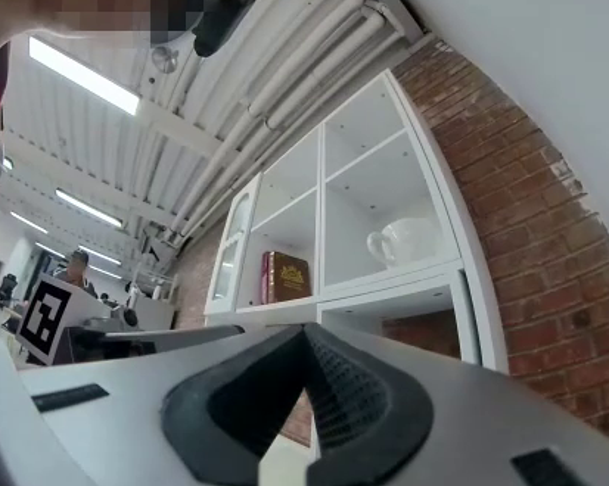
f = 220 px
How much farther off is the point at (149, 287) than the point at (142, 67)?
Answer: Looks like 66.7 inches.
How much farther off is the point at (109, 153) than the point at (375, 83)?
Answer: Looks like 64.3 inches.
How much farther off is the point at (407, 24) than the point at (468, 65)?
Answer: Looks like 9.2 inches.
Report the point-to-point distance between the point at (407, 24) and the point at (149, 287).
Answer: ~163.6 inches
